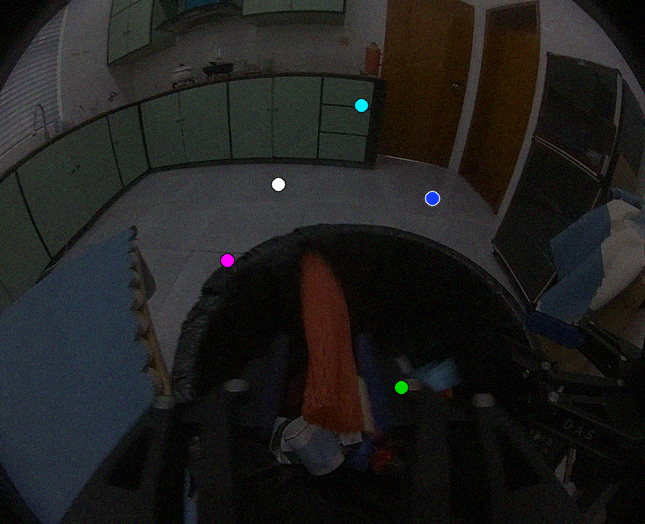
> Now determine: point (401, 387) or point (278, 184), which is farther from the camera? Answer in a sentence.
Comparing point (401, 387) with point (278, 184), the object at greater depth is point (278, 184).
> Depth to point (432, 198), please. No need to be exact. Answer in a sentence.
From the viewpoint of this photo, point (432, 198) is 1.6 metres away.
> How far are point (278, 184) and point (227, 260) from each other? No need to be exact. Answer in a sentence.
The 3D distance between point (278, 184) and point (227, 260) comes to 0.8 metres.
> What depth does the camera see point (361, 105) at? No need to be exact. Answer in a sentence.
Measured from the camera, point (361, 105) is 1.5 metres away.
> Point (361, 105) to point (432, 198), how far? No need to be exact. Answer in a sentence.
The Euclidean distance from point (361, 105) to point (432, 198) measures 0.9 metres.
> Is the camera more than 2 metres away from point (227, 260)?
no
